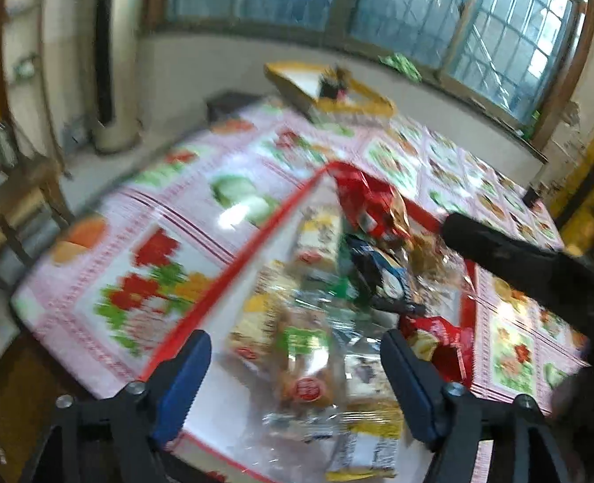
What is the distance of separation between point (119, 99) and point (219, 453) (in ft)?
6.204

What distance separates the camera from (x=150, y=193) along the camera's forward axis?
0.217 metres

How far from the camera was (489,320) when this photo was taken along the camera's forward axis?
0.254 meters

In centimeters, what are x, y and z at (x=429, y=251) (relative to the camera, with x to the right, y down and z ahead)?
(11.8, 0.7, 22.2)

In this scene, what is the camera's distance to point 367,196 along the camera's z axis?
0.225m

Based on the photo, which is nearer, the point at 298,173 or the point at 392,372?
the point at 392,372

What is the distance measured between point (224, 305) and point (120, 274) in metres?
0.082

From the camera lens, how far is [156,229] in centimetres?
19.7

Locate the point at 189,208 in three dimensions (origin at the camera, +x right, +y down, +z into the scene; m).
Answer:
(-0.092, -0.030, 0.219)

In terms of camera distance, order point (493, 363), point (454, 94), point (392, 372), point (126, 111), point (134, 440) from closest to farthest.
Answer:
point (134, 440) → point (392, 372) → point (493, 363) → point (454, 94) → point (126, 111)

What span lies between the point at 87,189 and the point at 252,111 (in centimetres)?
147.9

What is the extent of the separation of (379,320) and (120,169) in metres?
1.793

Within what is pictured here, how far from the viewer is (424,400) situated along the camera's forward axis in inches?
2.65

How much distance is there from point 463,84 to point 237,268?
153.3cm

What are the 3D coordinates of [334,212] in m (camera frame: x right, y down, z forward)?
(0.033, -0.026, 0.241)

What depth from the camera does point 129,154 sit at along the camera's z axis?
1547 millimetres

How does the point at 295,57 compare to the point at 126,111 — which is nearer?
the point at 295,57

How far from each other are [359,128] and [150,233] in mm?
376

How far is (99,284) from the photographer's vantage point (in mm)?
157

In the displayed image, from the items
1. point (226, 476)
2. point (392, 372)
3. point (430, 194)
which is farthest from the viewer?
point (430, 194)

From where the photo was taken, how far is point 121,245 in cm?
17.9

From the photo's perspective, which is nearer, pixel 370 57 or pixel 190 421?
pixel 190 421

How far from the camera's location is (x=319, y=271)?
0.626ft
